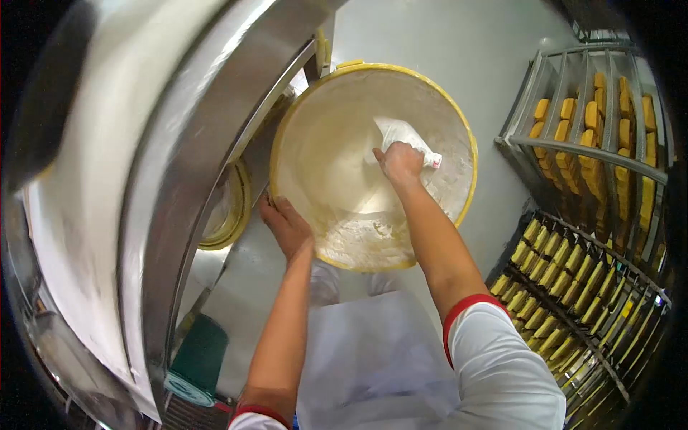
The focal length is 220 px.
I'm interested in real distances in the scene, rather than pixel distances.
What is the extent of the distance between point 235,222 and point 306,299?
1.602ft

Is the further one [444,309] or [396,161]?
[396,161]

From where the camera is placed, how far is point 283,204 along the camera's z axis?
404 millimetres

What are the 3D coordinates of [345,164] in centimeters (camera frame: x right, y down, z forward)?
(0.0, -18.8, 78.7)

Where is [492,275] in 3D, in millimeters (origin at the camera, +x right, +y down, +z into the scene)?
(1004, 402, 1237)

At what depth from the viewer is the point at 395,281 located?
2.347 ft

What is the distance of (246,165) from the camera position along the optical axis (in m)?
0.714

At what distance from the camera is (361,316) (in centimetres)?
56.2

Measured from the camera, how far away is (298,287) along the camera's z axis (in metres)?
0.367

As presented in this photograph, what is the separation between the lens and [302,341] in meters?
0.342

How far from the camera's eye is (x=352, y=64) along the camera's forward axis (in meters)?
0.356

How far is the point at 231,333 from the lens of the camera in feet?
4.331

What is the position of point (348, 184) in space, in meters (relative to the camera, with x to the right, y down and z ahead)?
(0.011, -0.118, 0.818)

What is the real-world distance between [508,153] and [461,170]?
767 mm

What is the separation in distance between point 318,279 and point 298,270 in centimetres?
45.7

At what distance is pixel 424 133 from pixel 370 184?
0.310m

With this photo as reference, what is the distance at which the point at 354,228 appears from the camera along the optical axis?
689 millimetres

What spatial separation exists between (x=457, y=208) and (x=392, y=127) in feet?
0.862

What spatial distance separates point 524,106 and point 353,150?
0.942m
